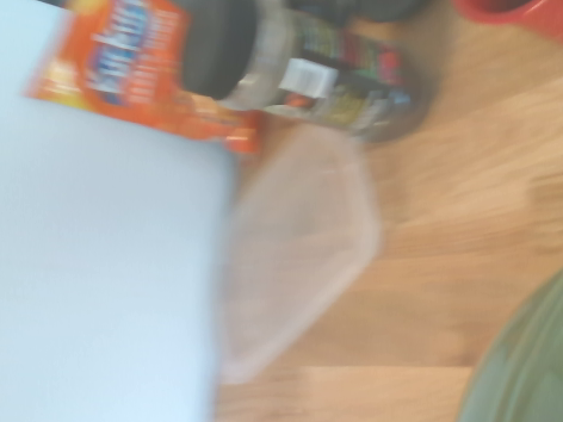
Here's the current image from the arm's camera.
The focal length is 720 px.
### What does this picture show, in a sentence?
It shows a blurry close view of a wooden surface with an orange packet, a dark-lidded jar, a translucent flat item and parts of red, green and pale blue-white objects.

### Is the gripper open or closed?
Can't tell; no gripper is clearly visible.

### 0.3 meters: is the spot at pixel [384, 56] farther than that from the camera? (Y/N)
Y

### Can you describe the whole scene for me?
A blurry view looks down on a light wooden surface with a large pale blue-white shape covering the left side. Near the top are a shiny orange packet and a clear jar with a dark lid and a label, with a translucent, pale flat item just below them. Part of something red shows in the top right corner, and a rounded green object is at the bottom right.

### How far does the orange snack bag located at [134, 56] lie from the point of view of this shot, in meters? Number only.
0.635

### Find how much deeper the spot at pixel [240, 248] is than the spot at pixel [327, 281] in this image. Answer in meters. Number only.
0.123

